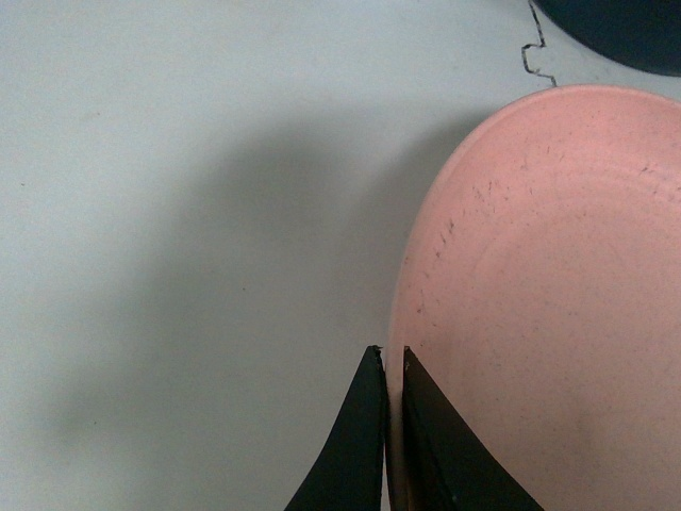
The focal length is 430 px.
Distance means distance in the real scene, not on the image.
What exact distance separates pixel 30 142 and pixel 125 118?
38 millimetres

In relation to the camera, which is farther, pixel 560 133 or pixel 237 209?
pixel 237 209

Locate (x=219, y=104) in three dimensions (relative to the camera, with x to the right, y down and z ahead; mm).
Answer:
(-54, -71, 190)

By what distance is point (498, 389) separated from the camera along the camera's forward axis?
0.123 metres

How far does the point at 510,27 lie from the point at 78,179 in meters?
0.228

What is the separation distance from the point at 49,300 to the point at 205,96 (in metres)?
0.107

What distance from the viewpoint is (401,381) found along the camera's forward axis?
85 millimetres

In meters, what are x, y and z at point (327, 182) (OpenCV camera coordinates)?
(-0.005, -0.034, 0.182)

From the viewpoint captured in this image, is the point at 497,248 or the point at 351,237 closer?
the point at 497,248

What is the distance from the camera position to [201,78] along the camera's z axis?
19.5cm

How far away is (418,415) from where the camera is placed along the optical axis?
7.6 cm

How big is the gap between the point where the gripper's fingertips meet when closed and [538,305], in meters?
0.066

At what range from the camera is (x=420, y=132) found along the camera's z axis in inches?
7.73

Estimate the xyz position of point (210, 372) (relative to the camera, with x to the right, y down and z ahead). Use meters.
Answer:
(-0.046, 0.039, 0.149)

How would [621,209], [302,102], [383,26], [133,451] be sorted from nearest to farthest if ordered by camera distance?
[133,451] < [621,209] < [302,102] < [383,26]

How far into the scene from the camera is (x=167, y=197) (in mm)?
172

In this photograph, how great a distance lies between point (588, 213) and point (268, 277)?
12.3cm

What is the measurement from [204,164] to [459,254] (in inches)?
4.42

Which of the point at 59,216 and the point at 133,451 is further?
the point at 59,216

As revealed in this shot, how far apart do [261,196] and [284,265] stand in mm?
32

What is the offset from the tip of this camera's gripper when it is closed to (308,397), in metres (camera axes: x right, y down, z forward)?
(-0.020, 0.026, 0.047)

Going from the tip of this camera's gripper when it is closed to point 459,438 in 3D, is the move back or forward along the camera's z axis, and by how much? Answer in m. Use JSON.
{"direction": "back", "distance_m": 0.030}

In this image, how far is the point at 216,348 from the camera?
0.152 meters

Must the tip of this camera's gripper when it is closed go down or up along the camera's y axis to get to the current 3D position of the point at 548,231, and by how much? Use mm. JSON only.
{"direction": "up", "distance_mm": 32}

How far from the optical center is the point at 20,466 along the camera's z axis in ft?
0.435

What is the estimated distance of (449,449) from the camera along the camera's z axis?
0.226 ft

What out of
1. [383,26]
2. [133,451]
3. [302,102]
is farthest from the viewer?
[383,26]
